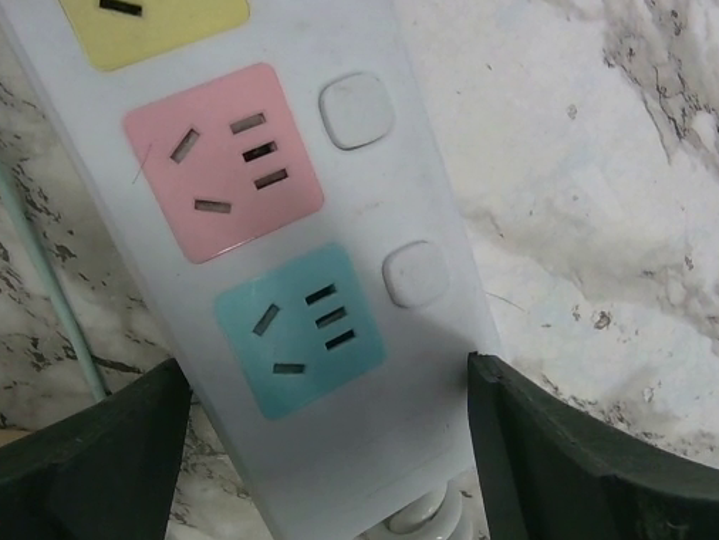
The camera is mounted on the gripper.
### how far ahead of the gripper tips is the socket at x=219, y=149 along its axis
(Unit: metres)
0.017 metres

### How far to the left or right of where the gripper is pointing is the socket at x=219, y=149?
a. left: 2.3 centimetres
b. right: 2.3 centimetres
a

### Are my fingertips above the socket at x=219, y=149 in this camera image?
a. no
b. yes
a

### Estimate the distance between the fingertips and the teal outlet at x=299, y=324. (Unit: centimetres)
2.5 centimetres

